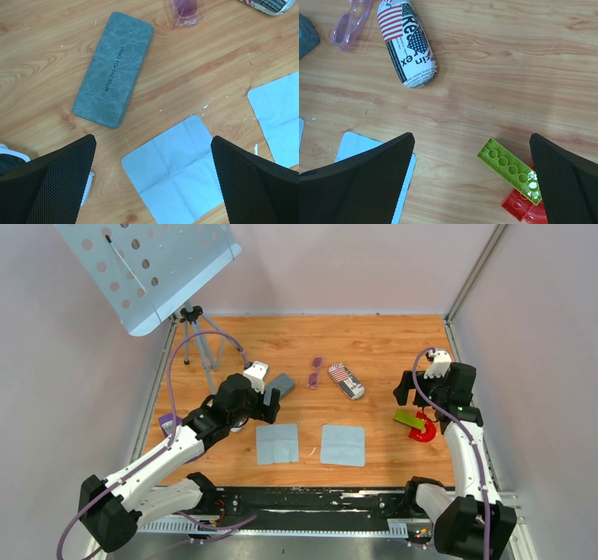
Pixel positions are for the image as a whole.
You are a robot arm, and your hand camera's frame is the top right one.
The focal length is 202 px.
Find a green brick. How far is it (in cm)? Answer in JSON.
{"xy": [510, 169], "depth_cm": 25.6}
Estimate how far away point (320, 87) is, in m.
0.356
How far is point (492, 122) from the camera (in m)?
0.296
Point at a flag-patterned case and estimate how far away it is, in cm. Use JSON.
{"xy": [406, 43], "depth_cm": 29.0}
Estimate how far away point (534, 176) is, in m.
0.247
